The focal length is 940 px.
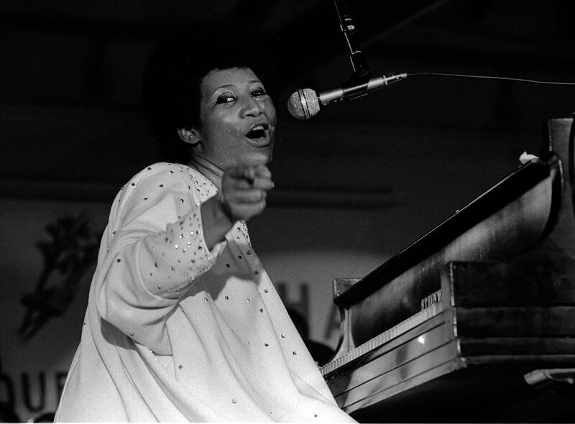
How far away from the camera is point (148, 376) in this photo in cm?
186

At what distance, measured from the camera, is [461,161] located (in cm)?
843

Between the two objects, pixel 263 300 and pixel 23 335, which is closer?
pixel 263 300

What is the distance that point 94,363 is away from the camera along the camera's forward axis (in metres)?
1.94

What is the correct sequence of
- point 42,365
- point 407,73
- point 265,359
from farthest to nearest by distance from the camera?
1. point 42,365
2. point 407,73
3. point 265,359

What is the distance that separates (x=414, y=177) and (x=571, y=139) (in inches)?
246

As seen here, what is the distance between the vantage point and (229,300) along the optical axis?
2.01m

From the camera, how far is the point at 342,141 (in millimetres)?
8250

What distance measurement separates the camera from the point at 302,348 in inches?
83.6

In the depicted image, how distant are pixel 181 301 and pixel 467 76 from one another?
1076 mm

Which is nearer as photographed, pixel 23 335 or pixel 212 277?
pixel 212 277

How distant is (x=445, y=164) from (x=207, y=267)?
22.7 ft

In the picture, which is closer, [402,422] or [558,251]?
[558,251]

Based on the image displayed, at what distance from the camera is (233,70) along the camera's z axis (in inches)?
90.3

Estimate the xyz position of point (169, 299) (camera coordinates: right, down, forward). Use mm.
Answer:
(-220, 164, 1763)

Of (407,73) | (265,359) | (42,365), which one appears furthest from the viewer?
(42,365)

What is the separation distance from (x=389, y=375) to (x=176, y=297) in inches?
36.0

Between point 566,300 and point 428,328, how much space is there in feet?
1.07

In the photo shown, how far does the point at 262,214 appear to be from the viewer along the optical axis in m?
8.05

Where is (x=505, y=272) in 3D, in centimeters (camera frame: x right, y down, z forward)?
(48, 13, 207)

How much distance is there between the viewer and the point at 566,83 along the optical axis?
2414mm

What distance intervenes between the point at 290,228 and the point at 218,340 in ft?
20.1

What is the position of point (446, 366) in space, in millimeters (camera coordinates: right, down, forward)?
(355, 346, 2098)
